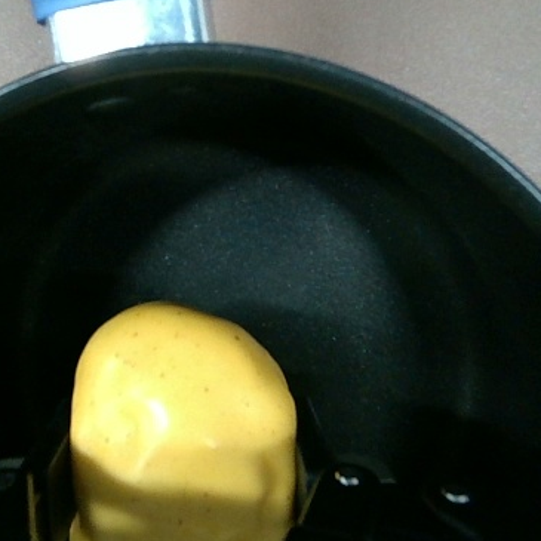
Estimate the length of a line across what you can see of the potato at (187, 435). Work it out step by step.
Real size: about 5.1 cm
Endpoints: (70, 435), (295, 435)
Apparent size = 295 - 70 = 225 px
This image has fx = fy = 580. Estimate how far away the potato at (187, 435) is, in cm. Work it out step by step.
Distance = focal length * real size / apparent size = 580 * 5.1 / 225 = 13.1 cm
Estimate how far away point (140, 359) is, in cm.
12.9
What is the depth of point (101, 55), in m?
0.10
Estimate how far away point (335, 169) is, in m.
0.17
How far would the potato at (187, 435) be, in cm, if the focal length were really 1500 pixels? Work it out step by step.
Distance = focal length * real size / apparent size = 1500 * 5.1 / 225 = 34.0 cm
